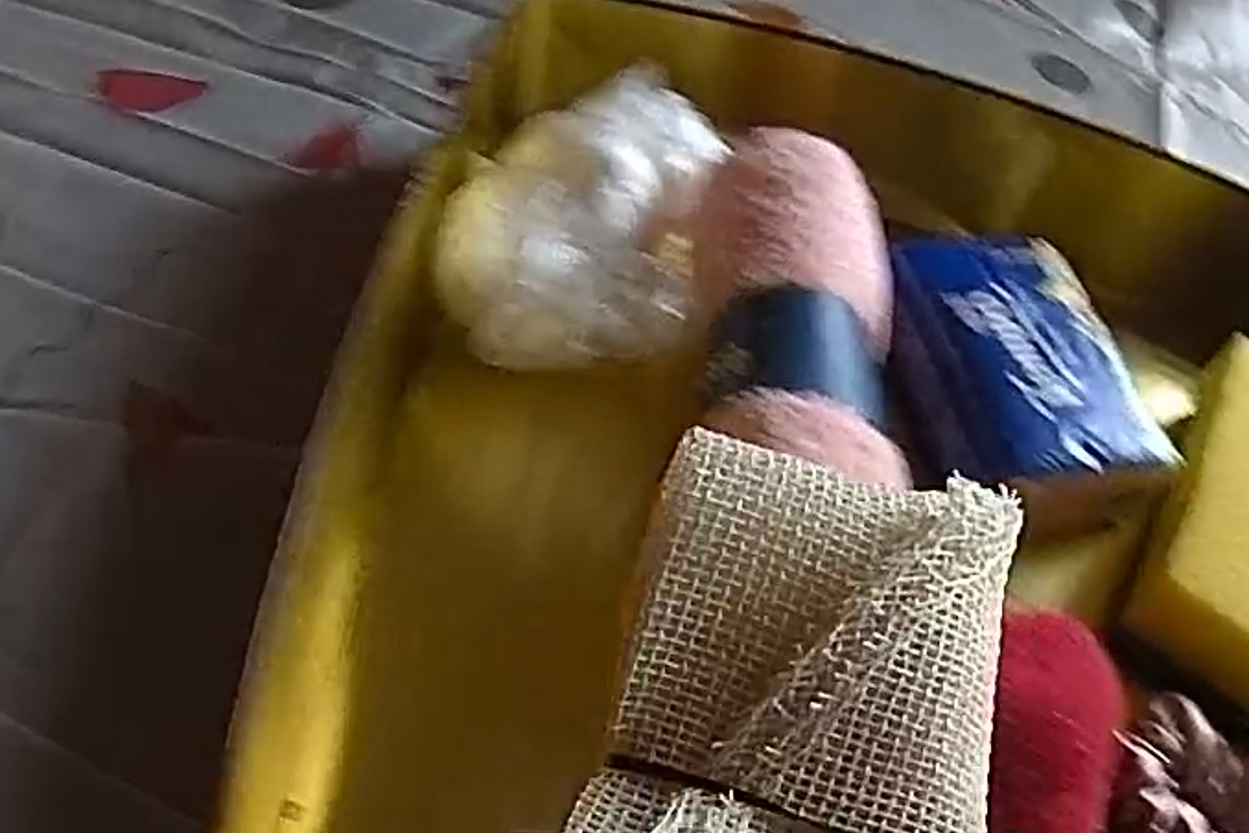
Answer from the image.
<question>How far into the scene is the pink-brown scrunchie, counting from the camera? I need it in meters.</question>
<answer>0.230</answer>
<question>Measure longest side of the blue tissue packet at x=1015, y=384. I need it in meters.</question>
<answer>0.080</answer>
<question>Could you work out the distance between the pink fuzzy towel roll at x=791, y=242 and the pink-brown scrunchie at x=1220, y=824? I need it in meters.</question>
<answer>0.157</answer>
